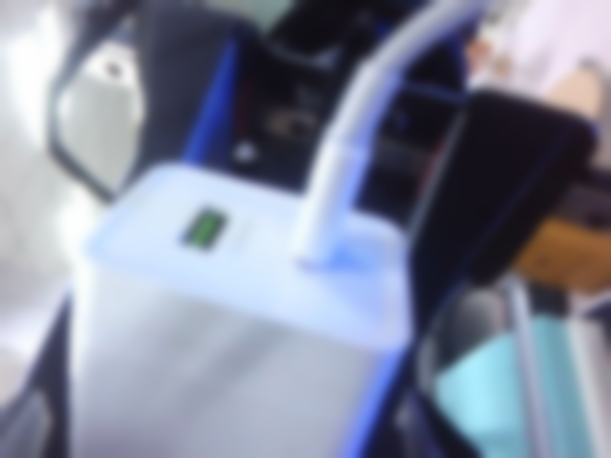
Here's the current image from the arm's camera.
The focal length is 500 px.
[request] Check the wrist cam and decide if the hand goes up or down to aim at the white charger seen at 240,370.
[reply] Up
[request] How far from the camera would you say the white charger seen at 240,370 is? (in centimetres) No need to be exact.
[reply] Around 6 cm
